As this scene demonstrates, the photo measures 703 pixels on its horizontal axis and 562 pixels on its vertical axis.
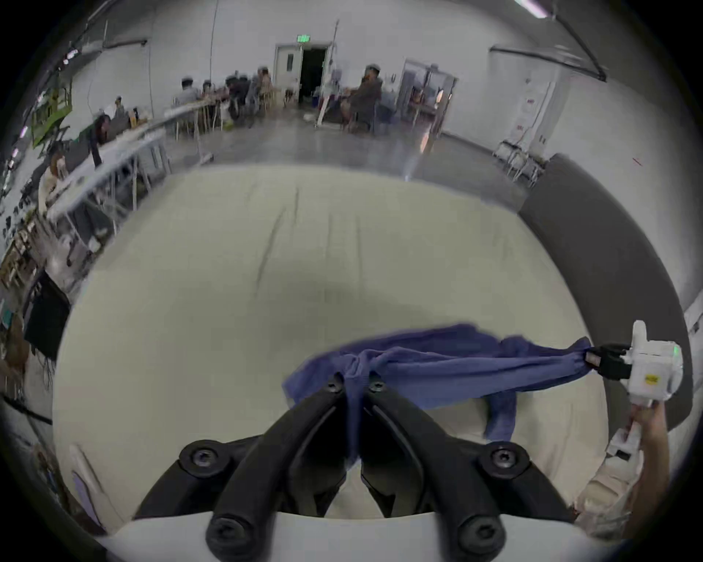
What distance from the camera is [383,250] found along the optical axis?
1.773 ft

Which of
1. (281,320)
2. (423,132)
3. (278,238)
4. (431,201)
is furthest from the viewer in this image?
(423,132)

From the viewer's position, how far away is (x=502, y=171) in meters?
3.974

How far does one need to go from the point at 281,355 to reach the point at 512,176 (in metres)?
6.484

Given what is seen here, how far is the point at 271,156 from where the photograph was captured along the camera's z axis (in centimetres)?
197.5

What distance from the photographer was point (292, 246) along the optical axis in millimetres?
495

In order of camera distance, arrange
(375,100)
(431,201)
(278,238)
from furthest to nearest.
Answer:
(375,100) → (431,201) → (278,238)

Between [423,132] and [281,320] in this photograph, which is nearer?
[281,320]

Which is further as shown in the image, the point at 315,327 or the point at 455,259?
the point at 455,259

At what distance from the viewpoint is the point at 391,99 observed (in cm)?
419.0

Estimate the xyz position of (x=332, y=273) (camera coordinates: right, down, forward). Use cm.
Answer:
(-4.4, -1.7, 46.3)

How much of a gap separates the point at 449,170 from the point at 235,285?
132.13 inches

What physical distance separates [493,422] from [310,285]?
19.20 inches

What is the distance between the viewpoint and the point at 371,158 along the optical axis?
230.2 cm

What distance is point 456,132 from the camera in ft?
16.503

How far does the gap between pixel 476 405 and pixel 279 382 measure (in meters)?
0.376

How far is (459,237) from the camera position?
65.1cm

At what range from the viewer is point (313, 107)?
14.409 ft

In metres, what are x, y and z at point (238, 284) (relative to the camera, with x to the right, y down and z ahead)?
(-0.242, 0.007, 0.406)

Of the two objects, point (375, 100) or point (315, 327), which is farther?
point (375, 100)

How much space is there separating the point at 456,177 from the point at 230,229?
3097 mm

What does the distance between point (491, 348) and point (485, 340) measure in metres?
0.025

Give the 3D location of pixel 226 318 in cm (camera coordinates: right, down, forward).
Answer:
(-24.4, 7.2, 35.6)
